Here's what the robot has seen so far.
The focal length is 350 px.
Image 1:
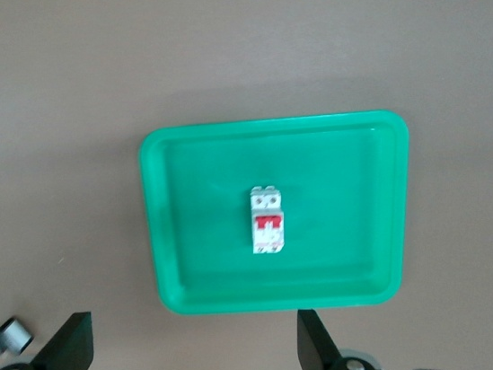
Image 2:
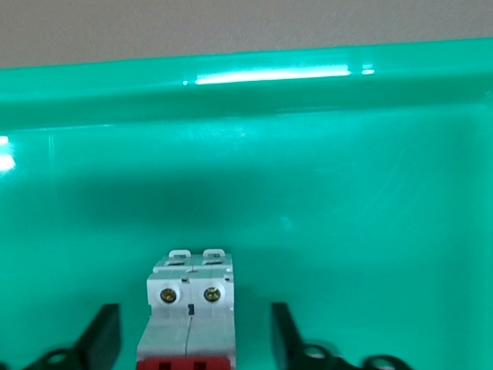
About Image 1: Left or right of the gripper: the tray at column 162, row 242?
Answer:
left
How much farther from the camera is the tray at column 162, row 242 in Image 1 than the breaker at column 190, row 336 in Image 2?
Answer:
345 mm
